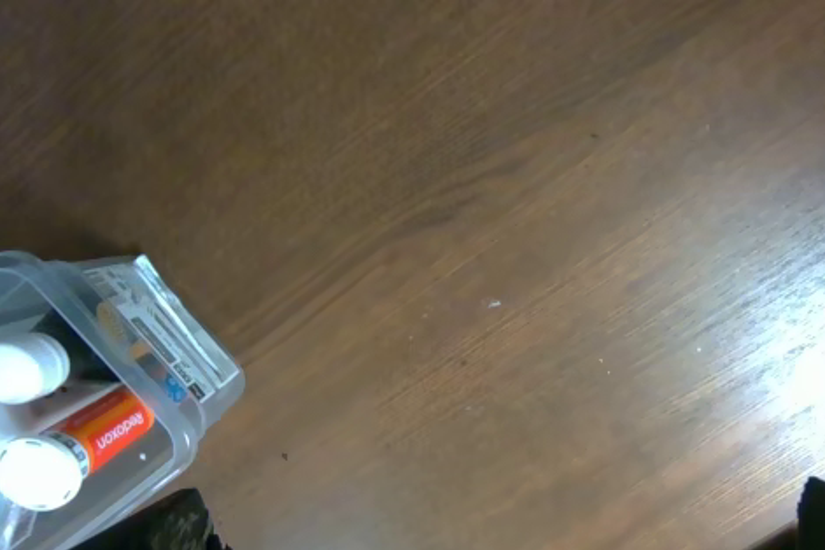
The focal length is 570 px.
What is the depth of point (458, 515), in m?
0.397
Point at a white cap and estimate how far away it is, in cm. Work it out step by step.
Location: (21, 366)
Opposite edges: (12, 336), (33, 400)
Span in pixels = √((33 − 12)² + (400 − 336)²) = 67 px
Actual span ≈ 3.0 cm
Depth = focal length × actual span ÷ span in pixels = 570 × 3.0 ÷ 67 = 25.5 cm
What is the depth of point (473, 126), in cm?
33.5
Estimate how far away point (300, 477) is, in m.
0.392
